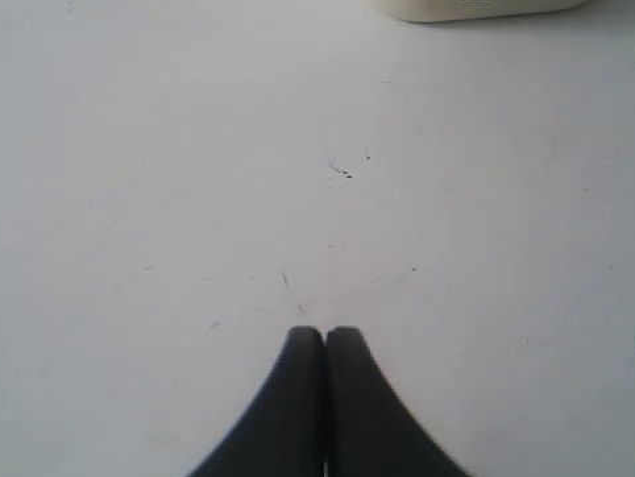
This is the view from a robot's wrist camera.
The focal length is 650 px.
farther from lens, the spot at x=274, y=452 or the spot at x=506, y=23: the spot at x=506, y=23
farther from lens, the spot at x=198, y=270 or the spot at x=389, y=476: the spot at x=198, y=270
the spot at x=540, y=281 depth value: 27.1 centimetres
